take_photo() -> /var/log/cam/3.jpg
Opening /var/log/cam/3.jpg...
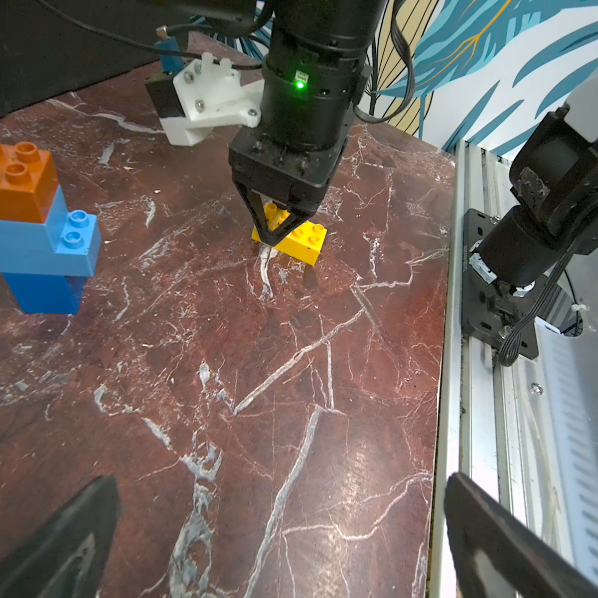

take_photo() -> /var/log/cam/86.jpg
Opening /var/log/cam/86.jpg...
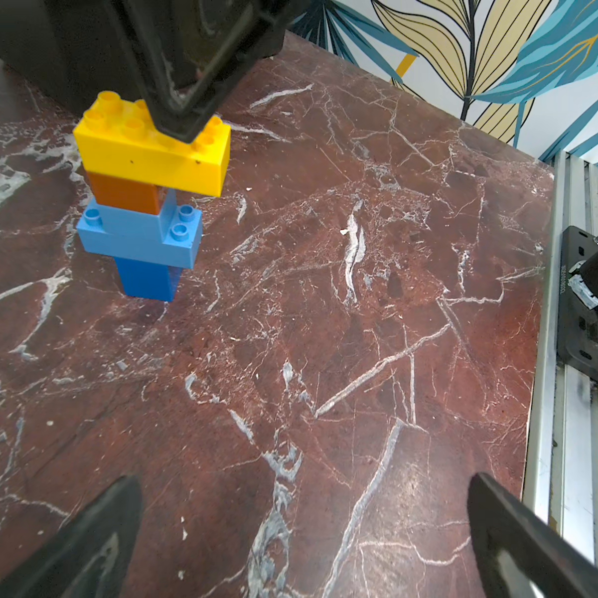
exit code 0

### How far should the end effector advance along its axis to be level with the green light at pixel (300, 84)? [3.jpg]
15.7 cm forward.

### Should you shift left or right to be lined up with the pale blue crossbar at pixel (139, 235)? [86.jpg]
The pale blue crossbar at pixel (139, 235)? left.

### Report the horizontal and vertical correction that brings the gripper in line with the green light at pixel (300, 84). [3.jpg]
About 1.3 cm right and 10.2 cm up.

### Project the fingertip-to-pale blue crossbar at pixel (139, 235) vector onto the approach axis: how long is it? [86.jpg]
It's 12.3 cm.

